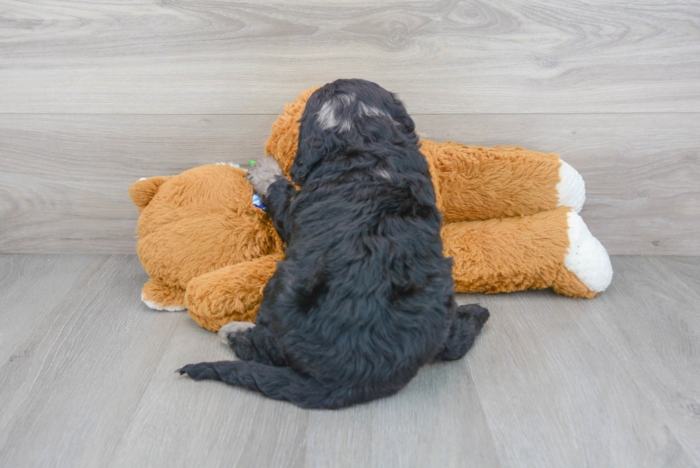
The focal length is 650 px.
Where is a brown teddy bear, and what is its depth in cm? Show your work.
Position in the image: (472, 203)
Endpoints: (140, 239), (583, 221)
Span in the image = √((583 − 140)² + (239 − 221)²) = 443 px
Actual span ≈ 54.1 cm
Distance from the camera = focal length × actual span ÷ span in the image = 650 × 54.1 ÷ 443 = 79.4 cm
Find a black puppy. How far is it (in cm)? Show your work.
Position in the image: (350, 262)
Endpoints: (330, 405), (376, 85)
Span in the image = √((376 − 330)² + (405 − 85)²) = 323 px
Actual span ≈ 31.7 cm
Distance from the camera = focal length × actual span ÷ span in the image = 650 × 31.7 ÷ 323 = 63.8 cm
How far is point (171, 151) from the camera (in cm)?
87.1
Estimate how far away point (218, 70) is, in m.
0.834
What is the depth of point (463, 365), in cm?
68.8
